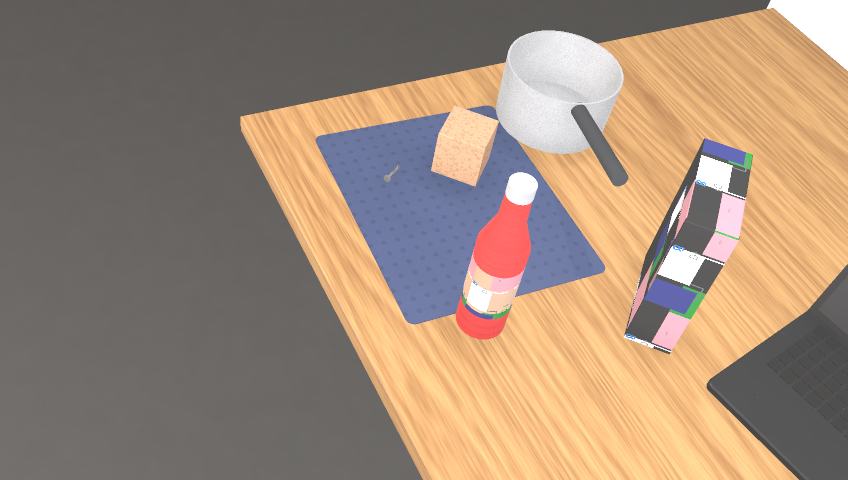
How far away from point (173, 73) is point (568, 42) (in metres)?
1.634

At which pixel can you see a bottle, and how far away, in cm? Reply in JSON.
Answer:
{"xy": [498, 262], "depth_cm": 93.9}

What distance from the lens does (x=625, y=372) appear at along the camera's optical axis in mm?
1040

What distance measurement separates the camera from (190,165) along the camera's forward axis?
2394 mm

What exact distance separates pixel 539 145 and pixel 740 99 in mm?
395

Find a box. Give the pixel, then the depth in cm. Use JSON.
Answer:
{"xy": [690, 245], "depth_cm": 94.0}

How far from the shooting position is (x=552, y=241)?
1.164m

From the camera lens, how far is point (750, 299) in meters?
1.146

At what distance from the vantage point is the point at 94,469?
1.790 meters

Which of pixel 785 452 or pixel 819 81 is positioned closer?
pixel 785 452

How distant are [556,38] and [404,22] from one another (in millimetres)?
1724

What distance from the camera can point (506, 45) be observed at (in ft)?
9.751

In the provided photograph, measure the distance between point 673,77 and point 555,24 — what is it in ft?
5.636

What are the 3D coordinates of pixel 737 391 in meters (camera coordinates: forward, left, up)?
(1.030, -0.366, -0.177)

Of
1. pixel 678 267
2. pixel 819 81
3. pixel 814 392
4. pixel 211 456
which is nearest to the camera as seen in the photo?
pixel 678 267

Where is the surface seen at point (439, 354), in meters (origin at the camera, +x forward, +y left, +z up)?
(1.020, -0.018, -0.132)

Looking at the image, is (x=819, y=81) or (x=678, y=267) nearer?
(x=678, y=267)

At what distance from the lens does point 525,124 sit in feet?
4.140

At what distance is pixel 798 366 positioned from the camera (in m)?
1.067
